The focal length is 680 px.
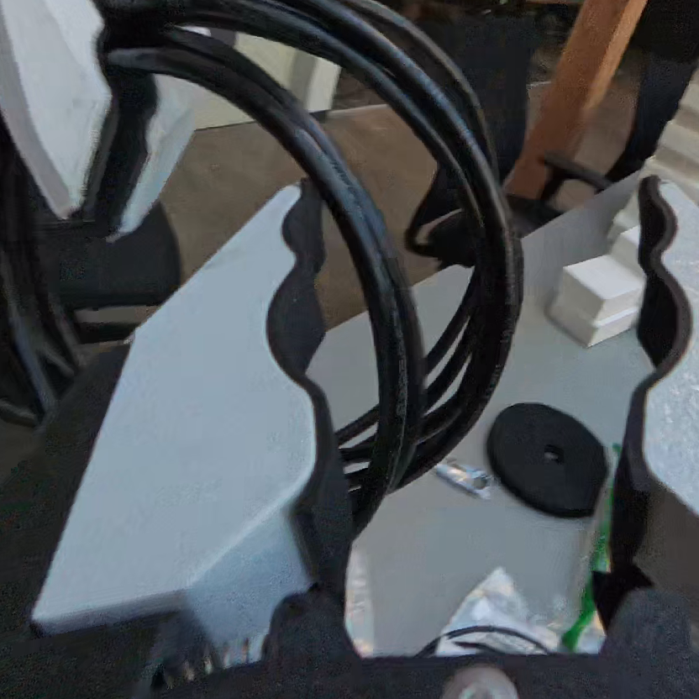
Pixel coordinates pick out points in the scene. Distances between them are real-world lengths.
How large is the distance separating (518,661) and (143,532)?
0.129 ft

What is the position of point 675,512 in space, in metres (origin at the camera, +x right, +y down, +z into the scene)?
(0.033, 0.016, 0.067)

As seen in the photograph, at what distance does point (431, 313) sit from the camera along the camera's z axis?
1.166 metres

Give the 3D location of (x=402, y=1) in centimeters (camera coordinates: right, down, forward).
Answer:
(28.9, -196.4, 357.2)

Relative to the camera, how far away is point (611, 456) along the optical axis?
100.3 cm

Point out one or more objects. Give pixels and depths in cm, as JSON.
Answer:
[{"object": "grey table", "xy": [451, 541], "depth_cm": 84.6}, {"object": "black disc", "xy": [546, 458], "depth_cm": 95.1}]

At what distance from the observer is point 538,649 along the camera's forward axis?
0.749 meters

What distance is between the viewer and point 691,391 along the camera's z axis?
7.7cm

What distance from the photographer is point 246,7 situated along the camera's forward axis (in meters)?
0.154

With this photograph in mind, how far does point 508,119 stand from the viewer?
186.4cm

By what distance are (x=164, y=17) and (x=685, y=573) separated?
0.538ft

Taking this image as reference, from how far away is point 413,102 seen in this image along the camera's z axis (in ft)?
0.514

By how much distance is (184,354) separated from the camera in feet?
0.318
